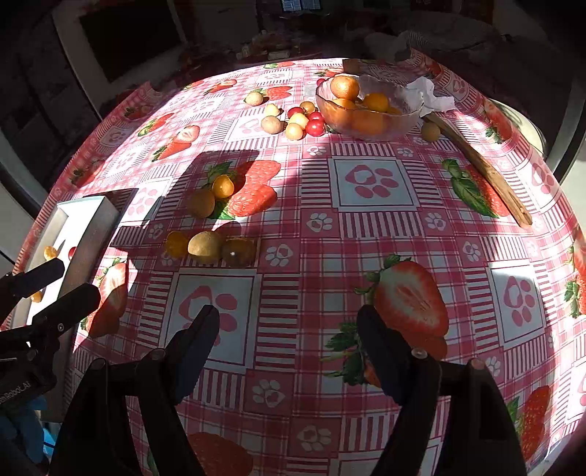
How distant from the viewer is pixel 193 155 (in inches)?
9.91

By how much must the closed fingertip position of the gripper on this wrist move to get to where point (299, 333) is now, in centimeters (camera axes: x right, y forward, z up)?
(0.7, 0.2, -1.4)

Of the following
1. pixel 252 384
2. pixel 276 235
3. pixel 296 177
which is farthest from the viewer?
pixel 296 177

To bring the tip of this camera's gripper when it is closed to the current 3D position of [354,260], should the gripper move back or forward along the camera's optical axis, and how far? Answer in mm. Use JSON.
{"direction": "forward", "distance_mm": 21}

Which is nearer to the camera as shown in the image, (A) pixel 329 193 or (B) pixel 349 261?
(B) pixel 349 261

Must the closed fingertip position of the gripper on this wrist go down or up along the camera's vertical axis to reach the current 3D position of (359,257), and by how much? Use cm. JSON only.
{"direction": "up", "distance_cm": 3.2}

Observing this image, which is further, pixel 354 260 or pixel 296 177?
pixel 296 177

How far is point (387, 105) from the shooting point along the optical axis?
214 millimetres

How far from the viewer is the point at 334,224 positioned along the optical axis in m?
0.167

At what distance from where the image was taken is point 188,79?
211.7cm

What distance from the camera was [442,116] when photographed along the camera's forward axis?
0.236 meters

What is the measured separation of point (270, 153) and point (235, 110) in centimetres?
16.1

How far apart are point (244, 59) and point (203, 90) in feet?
4.759

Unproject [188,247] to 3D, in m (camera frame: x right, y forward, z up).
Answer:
(-0.071, 0.152, 0.002)

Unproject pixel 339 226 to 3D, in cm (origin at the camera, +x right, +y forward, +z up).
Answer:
(3.9, 16.5, 1.7)

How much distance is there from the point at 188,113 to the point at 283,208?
1.087 ft

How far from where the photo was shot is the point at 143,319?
0.490ft

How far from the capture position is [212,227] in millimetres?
184

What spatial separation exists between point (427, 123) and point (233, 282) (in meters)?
0.266

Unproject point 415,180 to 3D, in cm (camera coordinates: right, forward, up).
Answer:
(11.9, 17.7, 6.4)

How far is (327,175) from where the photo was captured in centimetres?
19.4

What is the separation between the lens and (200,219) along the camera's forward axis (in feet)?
0.625

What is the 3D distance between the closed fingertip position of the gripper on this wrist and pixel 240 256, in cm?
5.0

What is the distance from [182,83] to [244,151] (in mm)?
3086

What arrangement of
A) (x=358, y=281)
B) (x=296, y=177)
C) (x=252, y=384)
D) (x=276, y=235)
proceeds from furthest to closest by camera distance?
(x=296, y=177)
(x=276, y=235)
(x=358, y=281)
(x=252, y=384)

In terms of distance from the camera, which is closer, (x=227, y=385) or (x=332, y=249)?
(x=227, y=385)
